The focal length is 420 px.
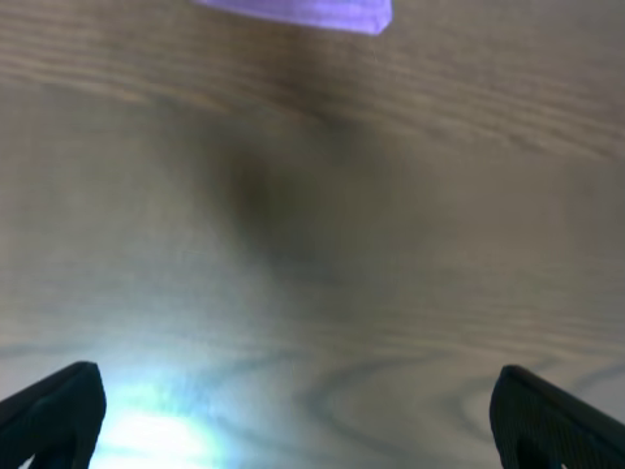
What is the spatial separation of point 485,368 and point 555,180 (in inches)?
6.96

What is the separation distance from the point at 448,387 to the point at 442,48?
28.7 cm

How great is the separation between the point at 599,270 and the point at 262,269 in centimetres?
29.7

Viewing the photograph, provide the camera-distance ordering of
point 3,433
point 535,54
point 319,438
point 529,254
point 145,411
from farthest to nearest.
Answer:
point 535,54
point 529,254
point 319,438
point 145,411
point 3,433

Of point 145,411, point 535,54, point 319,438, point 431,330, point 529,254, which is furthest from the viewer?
point 535,54

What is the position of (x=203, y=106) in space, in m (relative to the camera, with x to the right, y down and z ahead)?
(-0.085, -0.100, 0.325)

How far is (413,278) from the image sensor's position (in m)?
0.344

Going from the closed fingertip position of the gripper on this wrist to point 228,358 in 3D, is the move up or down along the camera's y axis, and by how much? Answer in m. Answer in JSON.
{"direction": "down", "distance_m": 0.057}

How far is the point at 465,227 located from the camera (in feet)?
1.179

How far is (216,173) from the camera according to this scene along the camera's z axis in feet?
1.053

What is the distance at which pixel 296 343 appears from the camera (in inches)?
12.53

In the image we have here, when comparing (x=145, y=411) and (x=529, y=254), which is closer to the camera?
(x=145, y=411)

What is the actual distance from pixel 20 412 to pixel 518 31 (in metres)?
0.458

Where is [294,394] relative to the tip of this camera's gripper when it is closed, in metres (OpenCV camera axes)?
(-0.008, 0.085, 0.218)

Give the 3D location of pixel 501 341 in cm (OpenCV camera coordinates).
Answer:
(15.5, 8.8, 35.3)

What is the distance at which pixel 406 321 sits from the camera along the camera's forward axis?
0.339 meters

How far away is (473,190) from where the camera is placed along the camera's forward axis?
14.36 inches

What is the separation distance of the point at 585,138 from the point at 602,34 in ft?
0.358

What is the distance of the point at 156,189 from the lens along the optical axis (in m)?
0.310

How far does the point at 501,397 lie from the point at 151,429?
27.0 centimetres

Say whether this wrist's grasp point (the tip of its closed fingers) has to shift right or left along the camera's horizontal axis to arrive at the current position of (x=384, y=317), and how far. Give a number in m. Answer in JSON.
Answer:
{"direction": "right", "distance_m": 0.062}

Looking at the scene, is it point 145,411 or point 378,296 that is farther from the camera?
point 378,296

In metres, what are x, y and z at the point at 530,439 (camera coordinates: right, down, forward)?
(0.042, 0.039, 0.082)

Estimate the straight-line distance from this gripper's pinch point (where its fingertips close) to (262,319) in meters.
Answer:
0.224

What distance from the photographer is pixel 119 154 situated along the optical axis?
1.009 ft

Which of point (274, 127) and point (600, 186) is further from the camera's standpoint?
point (600, 186)

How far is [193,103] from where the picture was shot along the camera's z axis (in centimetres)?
32.4
